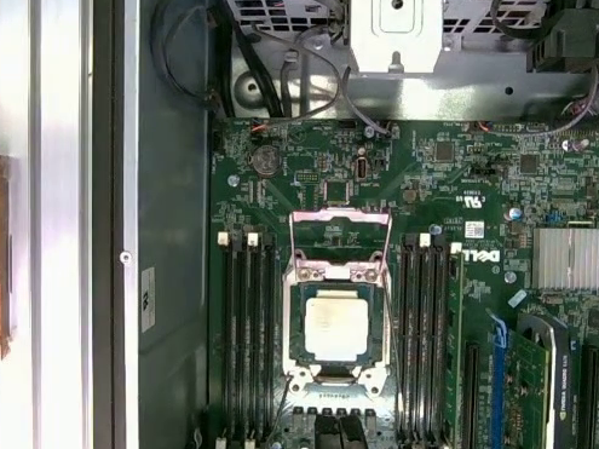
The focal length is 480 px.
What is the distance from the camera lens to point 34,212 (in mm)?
374

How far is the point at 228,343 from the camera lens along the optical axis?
1.112 feet

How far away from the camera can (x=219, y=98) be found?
322 millimetres

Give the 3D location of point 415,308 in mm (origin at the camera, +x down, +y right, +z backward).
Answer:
(58, 81, -329)

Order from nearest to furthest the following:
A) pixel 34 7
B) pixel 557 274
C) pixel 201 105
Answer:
1. pixel 201 105
2. pixel 557 274
3. pixel 34 7

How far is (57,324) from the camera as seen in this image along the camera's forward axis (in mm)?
376

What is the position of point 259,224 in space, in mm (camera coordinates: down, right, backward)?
(0, -28, -340)

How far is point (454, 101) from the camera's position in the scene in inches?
13.48

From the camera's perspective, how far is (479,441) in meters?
0.329

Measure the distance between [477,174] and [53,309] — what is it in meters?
0.335

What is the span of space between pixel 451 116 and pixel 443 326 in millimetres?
149

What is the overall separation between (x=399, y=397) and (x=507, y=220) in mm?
145

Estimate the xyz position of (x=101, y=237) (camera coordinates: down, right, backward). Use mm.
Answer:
(5, -79, -192)

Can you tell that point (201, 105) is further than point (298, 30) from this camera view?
No

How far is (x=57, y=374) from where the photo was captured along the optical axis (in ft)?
1.240

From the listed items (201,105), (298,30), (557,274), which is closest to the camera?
(201,105)

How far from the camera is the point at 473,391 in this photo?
0.324 metres

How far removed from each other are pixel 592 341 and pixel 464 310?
9.2cm

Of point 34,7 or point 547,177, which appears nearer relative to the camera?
point 547,177

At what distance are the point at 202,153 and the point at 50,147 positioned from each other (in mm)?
133

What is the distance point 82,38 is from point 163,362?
260mm

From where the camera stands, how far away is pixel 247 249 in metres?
0.334
